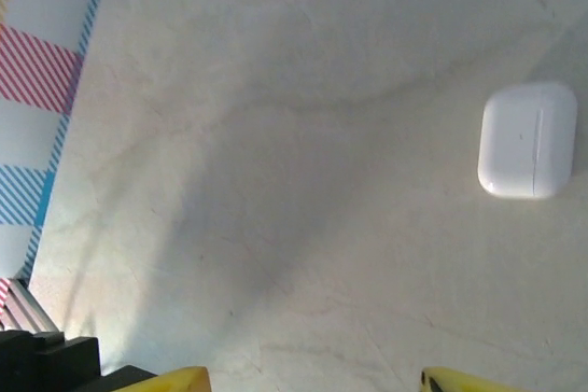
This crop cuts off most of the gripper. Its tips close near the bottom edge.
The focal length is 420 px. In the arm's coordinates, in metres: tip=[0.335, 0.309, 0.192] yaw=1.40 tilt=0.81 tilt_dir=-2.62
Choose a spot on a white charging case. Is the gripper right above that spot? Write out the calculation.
White charging case: at (530, 120)
Where the gripper would land: (490, 323)
Error right in the image ~ 0.032 m
Error up in the image ~ 0.105 m
Image right, in the arm's axes = (cos(yaw), sin(yaw)) = (cos(1.40), sin(1.40)) = (0.170, 0.985)
Image up, in the arm's axes = (-sin(yaw), cos(yaw)) = (-0.985, 0.170)
Move = error right * image right + error up * image up = 0.032 * (0.170, 0.985) + 0.105 * (-0.985, 0.170) = (-0.098, 0.049) m
Target = tip + move = (0.335, 0.309) + (-0.098, 0.049) = (0.237, 0.358) m
Distance to move = sqrt((-0.098)**2 + 0.049**2) = 0.110 m
Lined up (within 0.02 m)? 0.110 >= 0.02, so no
